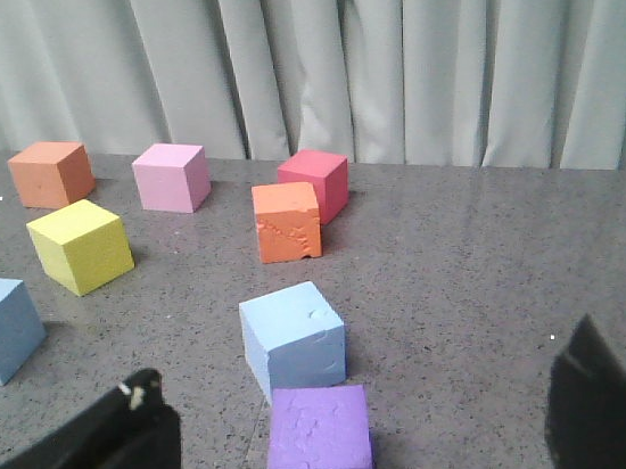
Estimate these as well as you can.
The left/right displacement of the purple cube at pixel (319, 460) relative to the tool tip is 2.0 cm left.
In the pointing direction, the distance still to close between the jaws and the purple cube at pixel (319, 460) is 15.5 cm.
The blue block at pixel (15, 329) sits 43.1 cm from the gripper's fingertips.
